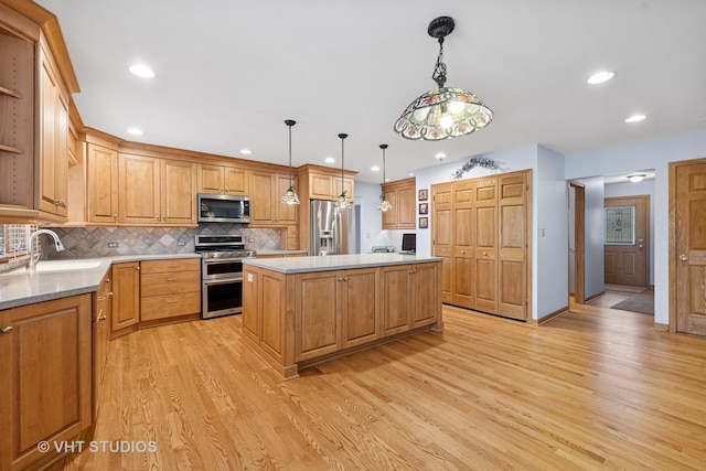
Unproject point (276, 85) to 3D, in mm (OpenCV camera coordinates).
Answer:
(-619, -1212, 2482)

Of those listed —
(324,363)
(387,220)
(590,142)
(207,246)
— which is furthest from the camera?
(387,220)

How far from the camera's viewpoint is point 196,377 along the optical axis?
2.54 m

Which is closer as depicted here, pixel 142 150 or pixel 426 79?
pixel 426 79

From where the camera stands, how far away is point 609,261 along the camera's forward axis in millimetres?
7086

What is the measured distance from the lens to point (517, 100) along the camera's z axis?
2.76m

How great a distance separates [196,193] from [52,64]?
8.70ft

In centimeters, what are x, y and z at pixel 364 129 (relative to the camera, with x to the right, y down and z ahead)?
(13, -122, 354)

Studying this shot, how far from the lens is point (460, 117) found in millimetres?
1760

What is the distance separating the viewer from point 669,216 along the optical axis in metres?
3.75

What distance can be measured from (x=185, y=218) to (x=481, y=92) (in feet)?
13.3

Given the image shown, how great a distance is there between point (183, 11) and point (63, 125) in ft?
4.69

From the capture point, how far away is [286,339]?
2.55 meters

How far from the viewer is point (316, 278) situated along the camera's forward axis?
271 centimetres

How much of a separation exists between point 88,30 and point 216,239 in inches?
130

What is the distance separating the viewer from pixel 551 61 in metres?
2.12

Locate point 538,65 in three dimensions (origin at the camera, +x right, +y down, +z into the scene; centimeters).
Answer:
(131, -120, 217)

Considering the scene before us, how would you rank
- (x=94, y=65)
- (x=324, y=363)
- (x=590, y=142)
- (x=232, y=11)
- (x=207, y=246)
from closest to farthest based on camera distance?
(x=232, y=11) → (x=94, y=65) → (x=324, y=363) → (x=590, y=142) → (x=207, y=246)

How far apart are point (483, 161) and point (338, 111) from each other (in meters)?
2.65

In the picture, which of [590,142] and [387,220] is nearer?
[590,142]

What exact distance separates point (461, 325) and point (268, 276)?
8.61 ft

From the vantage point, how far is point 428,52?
2.01 meters

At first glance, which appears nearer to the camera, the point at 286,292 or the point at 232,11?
the point at 232,11
